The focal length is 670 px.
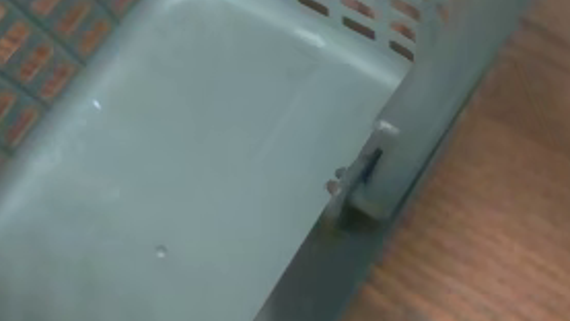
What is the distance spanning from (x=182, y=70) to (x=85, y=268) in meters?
0.143

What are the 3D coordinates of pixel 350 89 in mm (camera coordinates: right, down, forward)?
(45, -48, 447)

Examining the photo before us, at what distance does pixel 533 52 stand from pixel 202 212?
0.253m

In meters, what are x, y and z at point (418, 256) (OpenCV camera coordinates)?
(0.087, 0.062, 0.425)

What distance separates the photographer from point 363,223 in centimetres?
15.6

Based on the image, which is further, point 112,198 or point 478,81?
point 112,198

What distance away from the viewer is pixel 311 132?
44.5 centimetres

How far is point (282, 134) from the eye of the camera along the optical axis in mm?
449

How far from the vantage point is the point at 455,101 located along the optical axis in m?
0.159

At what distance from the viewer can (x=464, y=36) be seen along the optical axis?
0.539 feet

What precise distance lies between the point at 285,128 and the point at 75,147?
0.463ft

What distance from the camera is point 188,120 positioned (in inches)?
18.24

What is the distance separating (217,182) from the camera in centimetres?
44.9

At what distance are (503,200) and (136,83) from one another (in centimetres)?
26.0

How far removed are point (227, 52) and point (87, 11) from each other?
91mm

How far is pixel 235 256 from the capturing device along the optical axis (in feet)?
1.422

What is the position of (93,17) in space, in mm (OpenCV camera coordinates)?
(-121, -93, 452)

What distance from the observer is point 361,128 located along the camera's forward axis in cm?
43.9

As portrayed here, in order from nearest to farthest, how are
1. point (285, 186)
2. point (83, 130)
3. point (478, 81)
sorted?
point (478, 81) → point (285, 186) → point (83, 130)

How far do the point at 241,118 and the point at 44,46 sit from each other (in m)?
0.127

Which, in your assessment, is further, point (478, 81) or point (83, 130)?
point (83, 130)

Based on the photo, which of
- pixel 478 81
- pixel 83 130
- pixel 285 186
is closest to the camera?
pixel 478 81
